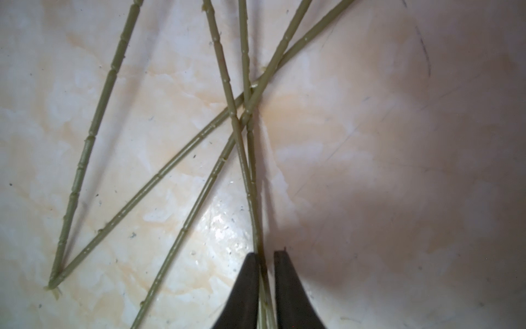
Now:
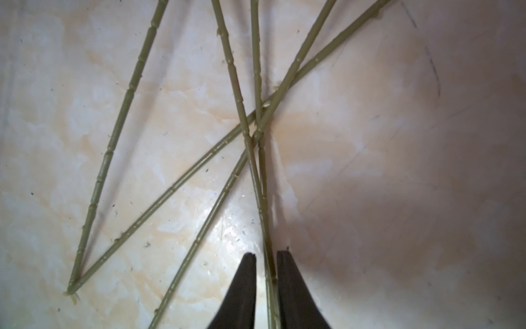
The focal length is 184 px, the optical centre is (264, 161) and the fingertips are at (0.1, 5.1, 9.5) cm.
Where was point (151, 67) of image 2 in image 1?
[136, 49]
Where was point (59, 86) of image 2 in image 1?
[38, 70]
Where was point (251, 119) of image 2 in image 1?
[239, 102]
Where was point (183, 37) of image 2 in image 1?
[169, 18]
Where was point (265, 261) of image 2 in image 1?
[255, 249]
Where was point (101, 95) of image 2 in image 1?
[84, 80]
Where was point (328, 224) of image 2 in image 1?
[319, 209]
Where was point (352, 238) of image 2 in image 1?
[343, 223]
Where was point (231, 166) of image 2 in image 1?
[219, 150]
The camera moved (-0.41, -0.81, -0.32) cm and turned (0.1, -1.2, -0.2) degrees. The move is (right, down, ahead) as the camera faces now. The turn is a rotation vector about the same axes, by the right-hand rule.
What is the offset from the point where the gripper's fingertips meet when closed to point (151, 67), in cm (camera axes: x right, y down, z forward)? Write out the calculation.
Match in image 1: (136, 49)
Lens distortion: small
Without the rotation = (136, 49) rotated by (-0.1, 1.2, 0.2) degrees = (142, 51)
Shift in y = 51 - 67 = -16 px
Pixels from centre = 51 - 161 = -110 px
Depth = (focal length · move down - pixels from centre · move ahead) / shift = (184 · (-0.81) - (-110) · (-0.32)) / (-16) = (-149.04 - 35.2) / (-16) = -184.24 / (-16) = 11.5 cm
Right of the camera ≈ -7.1 cm
Down from the camera ≈ -5.5 cm
Offset = (right, down, depth) - fingertips = (-7.1, -5.5, 11.5) - (0.1, 5.1, 9.5) = (-7.2, -10.6, 2.0) cm
Between the fingers? no
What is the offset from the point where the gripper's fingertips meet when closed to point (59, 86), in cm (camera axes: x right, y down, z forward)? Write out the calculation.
Match in image 1: (38, 70)
Lens distortion: small
Without the rotation = (38, 70) rotated by (-0.1, 1.2, 0.2) degrees = (48, 72)
Shift in y = 72 - 86 = -14 px
Pixels from centre = 72 - 161 = -89 px
Depth = (focal length · move down - pixels from centre · move ahead) / shift = (184 · (-0.81) - (-89) · (-0.32)) / (-14) = (-149.04 - 28.48) / (-14) = -177.52 / (-14) = 12.7 cm
Right of the camera ≈ -14.2 cm
Down from the camera ≈ -4.9 cm
Offset = (right, down, depth) - fingertips = (-14.2, -4.9, 12.7) - (0.1, 5.1, 9.5) = (-14.3, -10.0, 3.2) cm
Between the fingers? no
